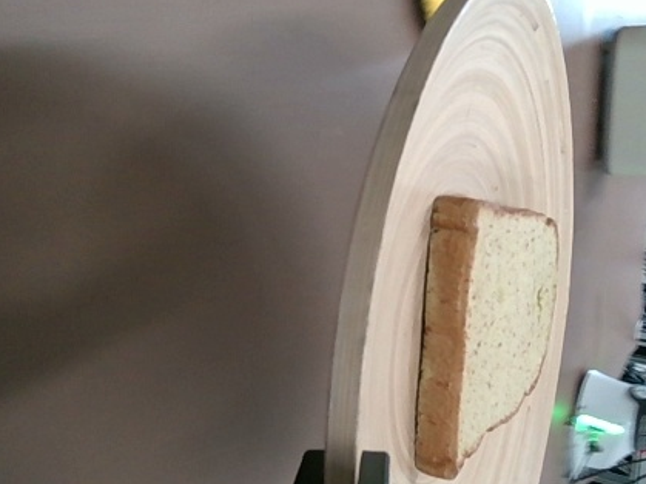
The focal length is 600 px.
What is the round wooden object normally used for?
It is normally used for holding or serving food.
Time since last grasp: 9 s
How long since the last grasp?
9 seconds
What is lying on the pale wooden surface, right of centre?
A slice of bread
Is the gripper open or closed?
Its fingers are closed around the edge of the wooden plate.
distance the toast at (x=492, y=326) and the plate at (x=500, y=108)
about 9.6 cm
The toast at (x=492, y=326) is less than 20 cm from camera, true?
no
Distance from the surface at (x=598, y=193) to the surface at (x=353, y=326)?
about 101.0 cm
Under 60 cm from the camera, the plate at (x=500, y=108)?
yes
